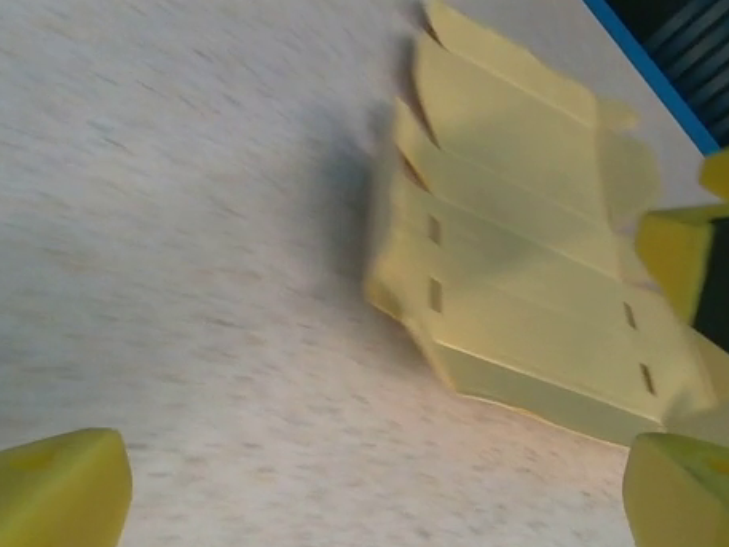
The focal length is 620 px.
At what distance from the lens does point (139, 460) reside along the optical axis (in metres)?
0.223

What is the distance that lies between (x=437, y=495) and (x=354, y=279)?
0.341 feet

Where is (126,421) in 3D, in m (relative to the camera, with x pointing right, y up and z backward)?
(-0.086, -0.053, -0.227)

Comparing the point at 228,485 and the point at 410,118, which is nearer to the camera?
the point at 228,485

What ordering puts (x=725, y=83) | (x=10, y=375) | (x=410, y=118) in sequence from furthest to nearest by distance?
1. (x=725, y=83)
2. (x=410, y=118)
3. (x=10, y=375)

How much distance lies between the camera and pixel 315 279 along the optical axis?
0.293 m

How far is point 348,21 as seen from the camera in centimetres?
39.9

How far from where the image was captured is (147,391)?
9.25 inches

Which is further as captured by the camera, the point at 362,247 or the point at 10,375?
the point at 362,247

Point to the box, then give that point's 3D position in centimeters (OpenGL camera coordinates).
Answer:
(527, 284), at (9.4, -0.6, -36.0)

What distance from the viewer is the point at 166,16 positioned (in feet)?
1.066

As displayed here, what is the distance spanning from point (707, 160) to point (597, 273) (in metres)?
0.131

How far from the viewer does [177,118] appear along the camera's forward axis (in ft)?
0.979

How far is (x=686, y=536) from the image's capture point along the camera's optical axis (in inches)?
3.08

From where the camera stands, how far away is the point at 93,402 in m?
0.224

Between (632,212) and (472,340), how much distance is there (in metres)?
0.212

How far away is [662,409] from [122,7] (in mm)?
372

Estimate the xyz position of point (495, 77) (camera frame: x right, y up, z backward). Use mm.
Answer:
(97, 145, -450)
